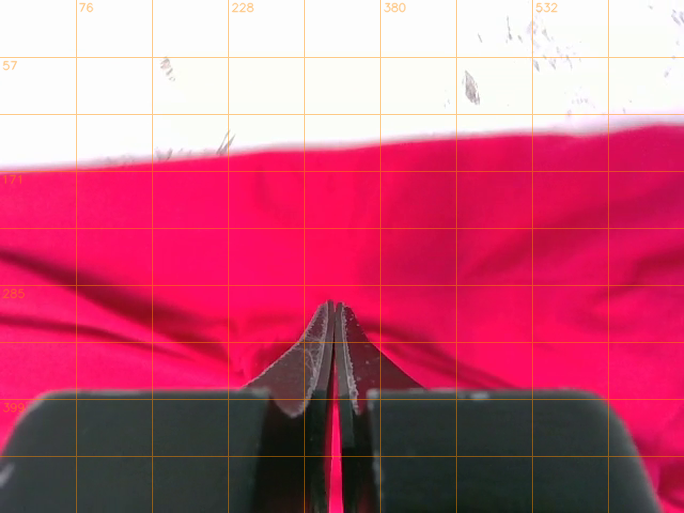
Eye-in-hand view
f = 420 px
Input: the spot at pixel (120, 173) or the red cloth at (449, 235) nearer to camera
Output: the red cloth at (449, 235)
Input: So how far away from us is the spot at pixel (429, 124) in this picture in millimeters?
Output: approximately 165 millimetres
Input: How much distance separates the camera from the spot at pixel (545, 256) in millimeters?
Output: approximately 161 millimetres
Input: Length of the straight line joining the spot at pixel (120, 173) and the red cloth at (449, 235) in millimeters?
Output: approximately 151 millimetres
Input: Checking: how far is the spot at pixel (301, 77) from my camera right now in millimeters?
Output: approximately 170 millimetres
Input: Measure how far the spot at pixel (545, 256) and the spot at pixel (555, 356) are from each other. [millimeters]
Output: approximately 44 millimetres
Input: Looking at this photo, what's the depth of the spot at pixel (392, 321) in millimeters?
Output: approximately 183 millimetres
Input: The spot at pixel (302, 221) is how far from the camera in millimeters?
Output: approximately 181 millimetres
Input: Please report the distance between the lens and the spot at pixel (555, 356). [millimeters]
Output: approximately 172 millimetres
